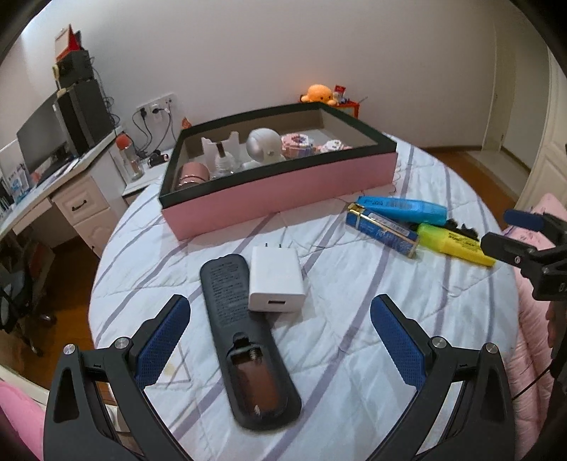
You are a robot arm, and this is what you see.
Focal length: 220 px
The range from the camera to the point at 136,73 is 788 mm.
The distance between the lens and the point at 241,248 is 210 mm.
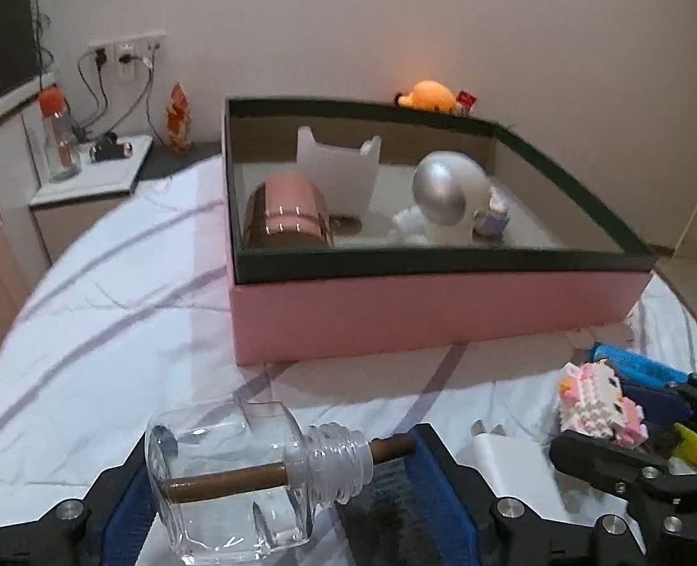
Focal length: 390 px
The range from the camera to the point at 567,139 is 1536 mm.
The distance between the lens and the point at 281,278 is 143 mm.
